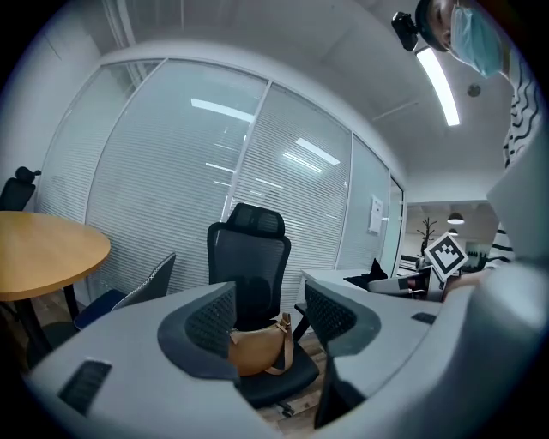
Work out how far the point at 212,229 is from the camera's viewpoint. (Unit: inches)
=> about 26.3in
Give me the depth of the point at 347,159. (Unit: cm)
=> about 126.0cm
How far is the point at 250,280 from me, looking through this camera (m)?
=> about 0.704m
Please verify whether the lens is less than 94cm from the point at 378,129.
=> no
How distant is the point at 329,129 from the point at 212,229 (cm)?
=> about 146.5cm
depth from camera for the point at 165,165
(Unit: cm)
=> about 65.1cm
